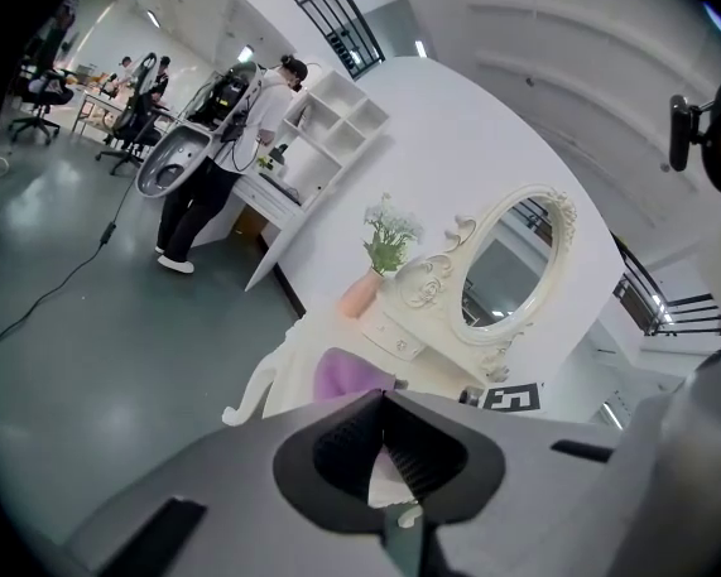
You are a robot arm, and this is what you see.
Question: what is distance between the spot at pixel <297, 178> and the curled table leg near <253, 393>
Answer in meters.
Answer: 2.33 meters

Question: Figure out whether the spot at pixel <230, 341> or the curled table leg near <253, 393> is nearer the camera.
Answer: the curled table leg near <253, 393>

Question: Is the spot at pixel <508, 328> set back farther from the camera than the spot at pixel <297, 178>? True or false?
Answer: false

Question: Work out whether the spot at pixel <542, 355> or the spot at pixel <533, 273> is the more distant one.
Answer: the spot at pixel <533, 273>

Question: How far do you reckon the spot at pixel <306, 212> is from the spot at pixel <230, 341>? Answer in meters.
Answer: 1.17 meters

